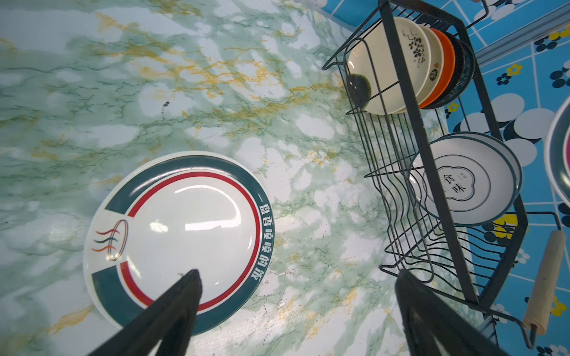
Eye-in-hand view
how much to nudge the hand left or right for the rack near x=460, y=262 right 21.3 centimeters
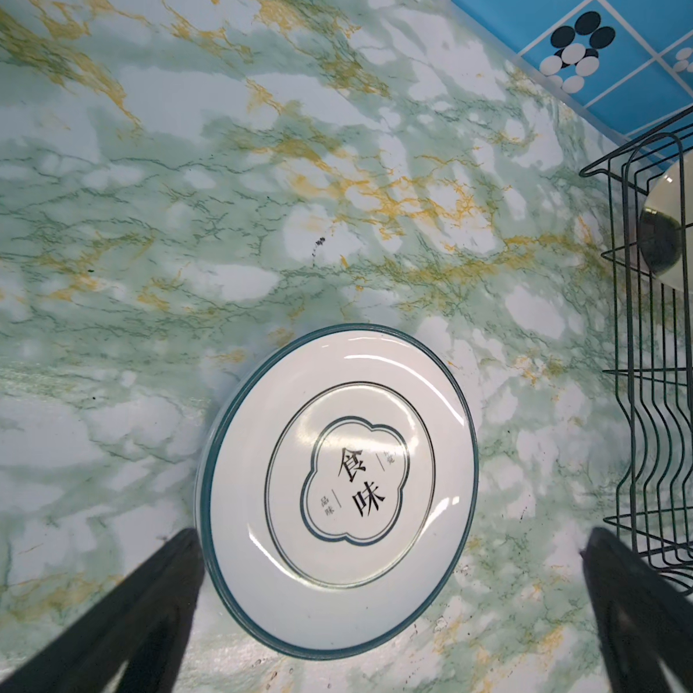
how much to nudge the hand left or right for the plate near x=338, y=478 left 3.0 centimeters
